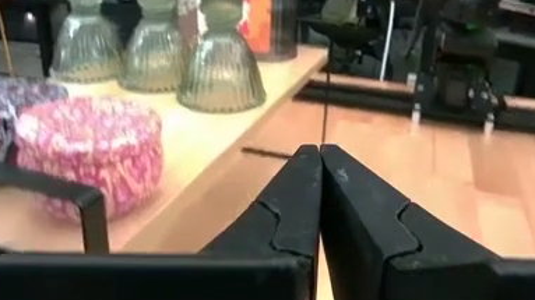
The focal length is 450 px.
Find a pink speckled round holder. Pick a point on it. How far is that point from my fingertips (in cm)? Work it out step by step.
Where the fingertips would meet: at (315, 164), depth: about 11.0 cm
Pink speckled round holder: at (88, 138), depth: about 18.4 cm
Forward = object depth - fingertip depth = 18.4 - 11.0 = 7.4 cm
Right of the fingertips: about -8.6 cm
Down from the fingertips: about 0.3 cm
Total distance = sqrt(forward^2 + right^2 + down^2) = sqrt(7.4^2 + (-8.6)^2 + 0.3^2) = 11.3 cm
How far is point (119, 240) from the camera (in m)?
0.185
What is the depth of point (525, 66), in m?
1.093
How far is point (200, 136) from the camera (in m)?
0.292
